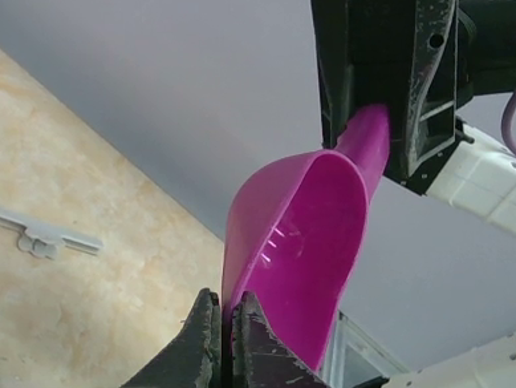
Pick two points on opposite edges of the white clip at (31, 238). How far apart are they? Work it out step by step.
Physical size ≈ 3.7 cm
Edges: (28, 251), (38, 219)
Size in the image = sqrt((38 - 28)^2 + (251 - 219)^2) = 34 px
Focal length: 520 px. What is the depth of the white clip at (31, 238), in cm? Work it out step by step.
Distance from the camera = focal length * physical size / size in the image = 520 * 3.7 / 34 = 56.6 cm
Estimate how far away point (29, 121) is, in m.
0.668
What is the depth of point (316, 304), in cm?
20.3
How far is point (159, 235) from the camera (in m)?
0.709
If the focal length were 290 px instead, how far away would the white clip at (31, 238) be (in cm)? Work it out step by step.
Distance from the camera = focal length * physical size / size in the image = 290 * 3.7 / 34 = 31.6 cm
